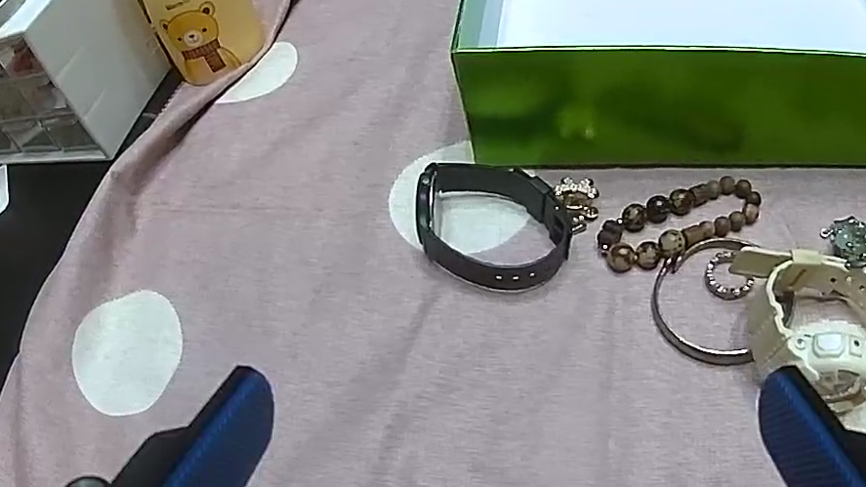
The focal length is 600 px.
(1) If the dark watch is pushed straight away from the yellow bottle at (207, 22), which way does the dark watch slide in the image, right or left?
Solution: right
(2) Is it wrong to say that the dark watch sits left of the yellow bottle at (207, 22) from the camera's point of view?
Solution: yes
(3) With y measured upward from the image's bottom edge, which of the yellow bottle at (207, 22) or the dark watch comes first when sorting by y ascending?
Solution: the dark watch
